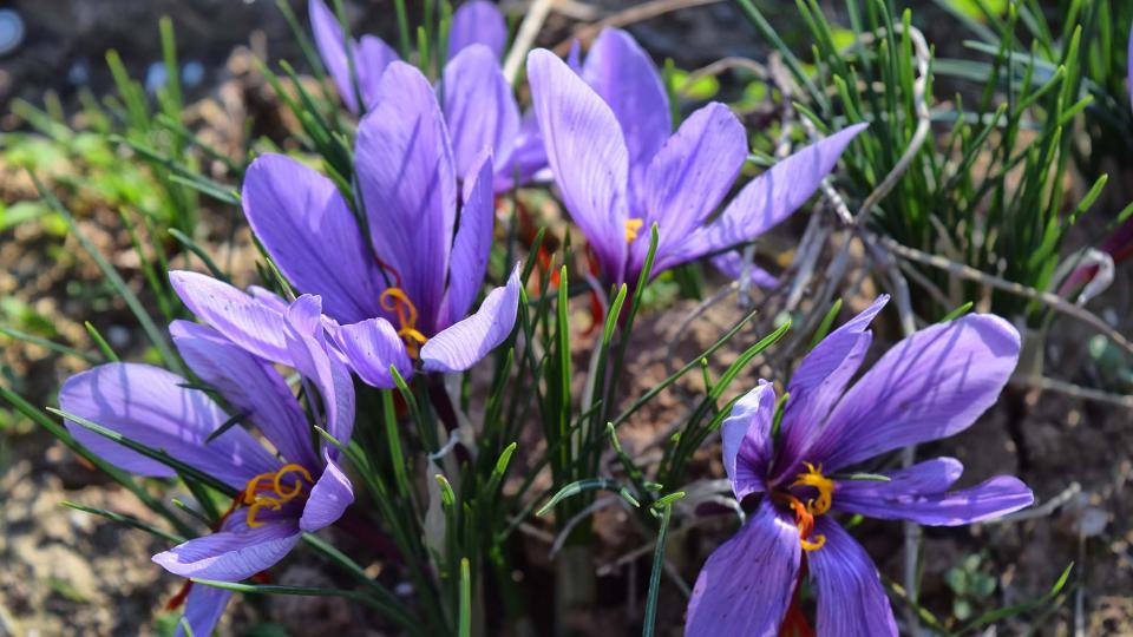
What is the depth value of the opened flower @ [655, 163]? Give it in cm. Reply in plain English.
The distance from the camera to the opened flower @ [655, 163] is 28.1 cm.
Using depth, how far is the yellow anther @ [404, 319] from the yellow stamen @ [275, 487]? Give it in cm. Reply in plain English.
Taking depth into account, the yellow anther @ [404, 319] and the yellow stamen @ [275, 487] are 3.4 cm apart.
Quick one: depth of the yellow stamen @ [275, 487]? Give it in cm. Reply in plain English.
From the viewpoint of this photo, the yellow stamen @ [275, 487] is 26.9 cm away.
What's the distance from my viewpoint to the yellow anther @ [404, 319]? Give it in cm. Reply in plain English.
In this image, the depth of the yellow anther @ [404, 319] is roughly 28.0 cm.
